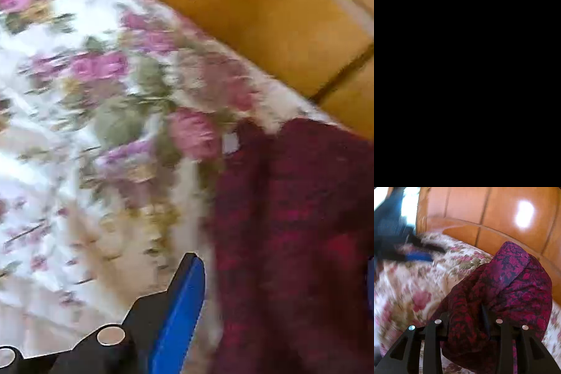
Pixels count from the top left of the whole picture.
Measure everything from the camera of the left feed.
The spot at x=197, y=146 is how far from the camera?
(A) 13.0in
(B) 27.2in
A

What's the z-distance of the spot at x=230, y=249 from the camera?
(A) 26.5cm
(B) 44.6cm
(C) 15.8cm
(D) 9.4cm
A

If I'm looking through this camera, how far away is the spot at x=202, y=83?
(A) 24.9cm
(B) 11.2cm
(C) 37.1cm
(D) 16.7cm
C

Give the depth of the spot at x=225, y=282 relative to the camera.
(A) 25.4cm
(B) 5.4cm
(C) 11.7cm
A

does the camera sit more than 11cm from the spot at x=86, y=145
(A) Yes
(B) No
A

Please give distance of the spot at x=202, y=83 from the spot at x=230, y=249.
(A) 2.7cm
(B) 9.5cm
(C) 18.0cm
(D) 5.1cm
C

